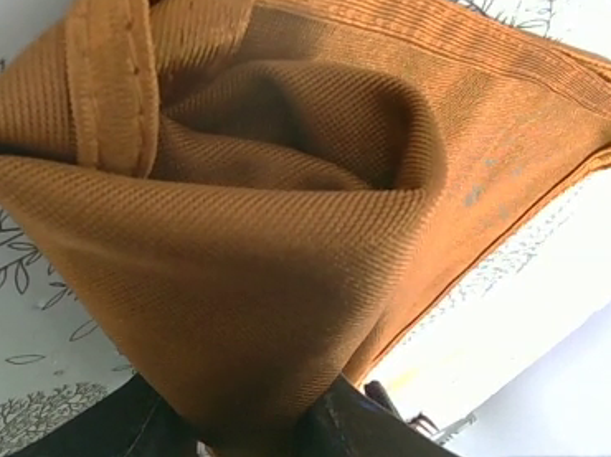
- the cloth at (263,150) distance from lens: 9 cm
